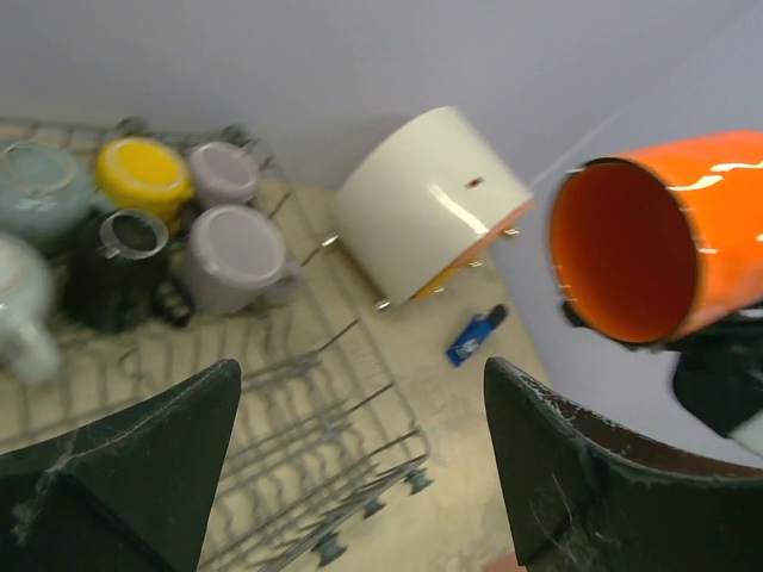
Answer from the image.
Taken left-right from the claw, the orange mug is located 156 millimeters to the right.
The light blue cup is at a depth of 389 millimeters.
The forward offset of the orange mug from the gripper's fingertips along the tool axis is 111 millimeters.
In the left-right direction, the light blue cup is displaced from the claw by 277 millimeters to the left.
